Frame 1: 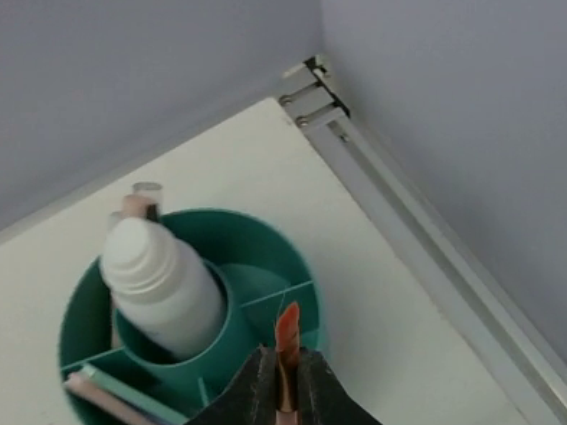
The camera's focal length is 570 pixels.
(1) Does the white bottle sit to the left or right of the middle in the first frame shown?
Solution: left
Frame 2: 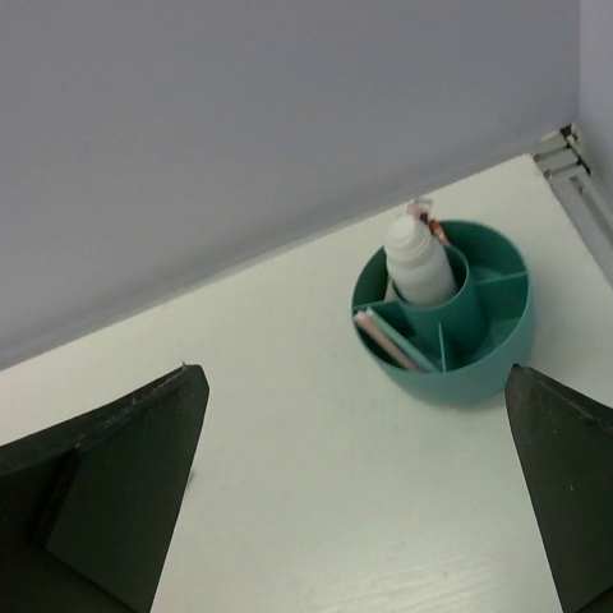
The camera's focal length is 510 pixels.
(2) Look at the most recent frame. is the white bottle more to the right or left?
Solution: right
